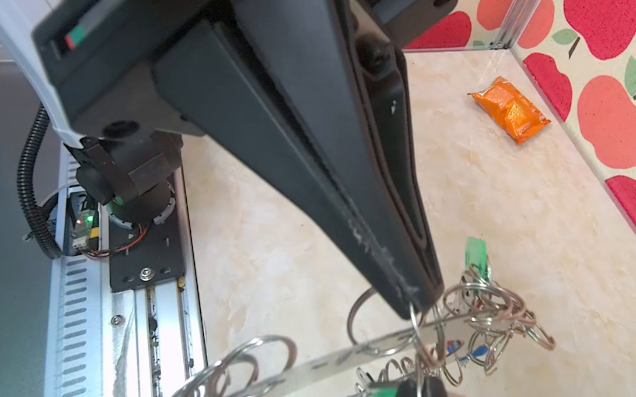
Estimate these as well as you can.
| range to point (379, 4) | 12.4 cm. |
| range to point (78, 63) | 10.9 cm. |
| range to point (26, 362) | 47.1 cm. |
| range to point (566, 294) | 53.4 cm. |
| range to point (451, 105) | 71.6 cm. |
| range to point (16, 265) | 51.8 cm. |
| point (277, 63) z-depth | 8.9 cm. |
